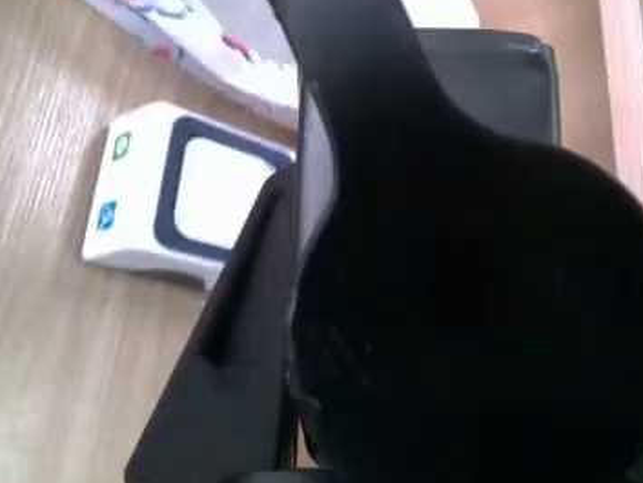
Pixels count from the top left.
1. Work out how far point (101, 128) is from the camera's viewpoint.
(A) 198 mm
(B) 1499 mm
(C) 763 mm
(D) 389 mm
D
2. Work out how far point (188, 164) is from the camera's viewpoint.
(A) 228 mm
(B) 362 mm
B
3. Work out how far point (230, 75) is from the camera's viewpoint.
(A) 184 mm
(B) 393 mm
B
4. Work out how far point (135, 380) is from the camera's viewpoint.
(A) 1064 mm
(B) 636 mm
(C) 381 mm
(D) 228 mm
C
